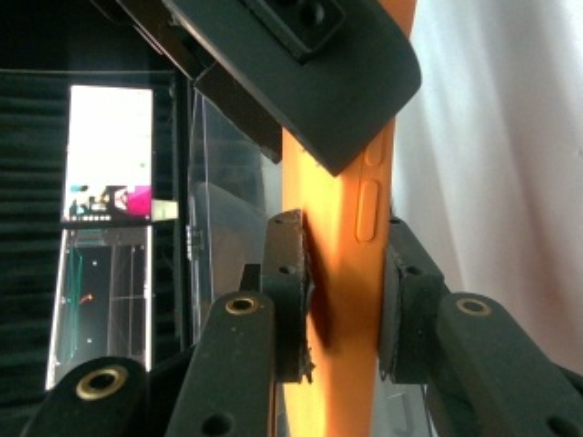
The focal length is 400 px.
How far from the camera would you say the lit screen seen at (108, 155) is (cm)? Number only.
178.7
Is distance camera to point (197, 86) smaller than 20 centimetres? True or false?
true
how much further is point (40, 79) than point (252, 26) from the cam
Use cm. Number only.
199.5
